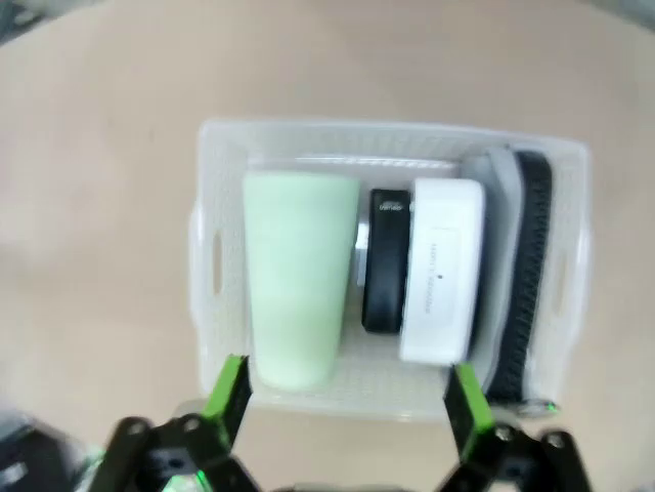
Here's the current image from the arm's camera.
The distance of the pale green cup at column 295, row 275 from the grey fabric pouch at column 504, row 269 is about 14.1 cm.
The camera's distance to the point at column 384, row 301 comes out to 27.5 cm.
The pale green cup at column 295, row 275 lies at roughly 26.0 cm from the camera.
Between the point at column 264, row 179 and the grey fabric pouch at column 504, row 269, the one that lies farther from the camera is the point at column 264, row 179.
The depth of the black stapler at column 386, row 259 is 27.6 cm.
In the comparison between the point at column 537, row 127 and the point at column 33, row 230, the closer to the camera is the point at column 537, row 127.
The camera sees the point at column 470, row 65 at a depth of 29.1 cm.
